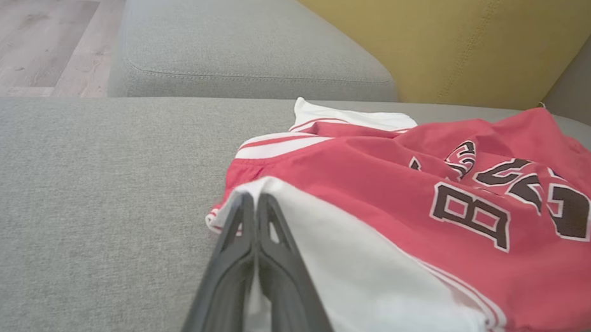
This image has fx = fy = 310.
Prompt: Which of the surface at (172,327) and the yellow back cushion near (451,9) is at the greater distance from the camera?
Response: The yellow back cushion near (451,9)

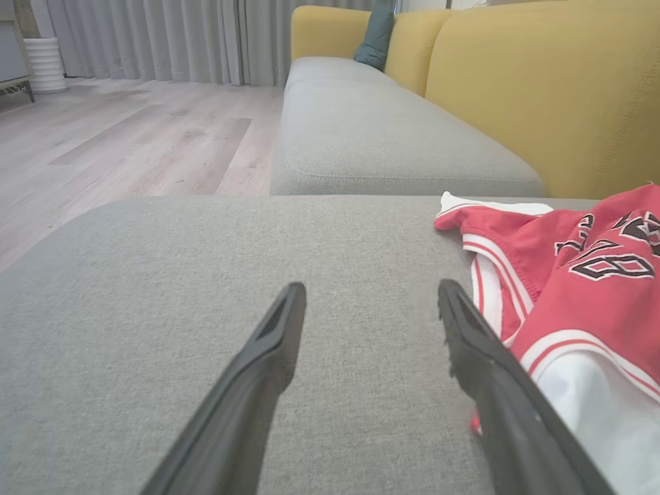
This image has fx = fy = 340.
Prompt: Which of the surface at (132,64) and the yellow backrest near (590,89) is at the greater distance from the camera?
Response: The surface at (132,64)

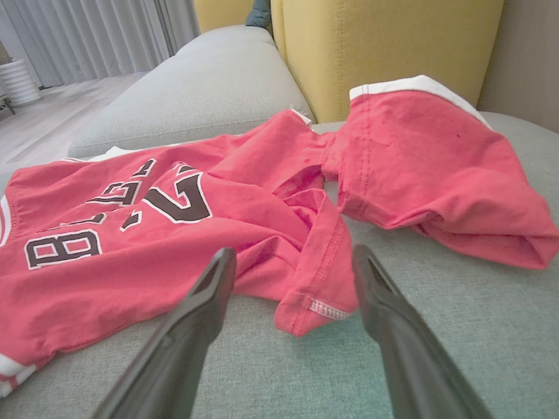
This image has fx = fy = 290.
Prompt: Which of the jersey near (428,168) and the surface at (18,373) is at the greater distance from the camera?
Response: The jersey near (428,168)

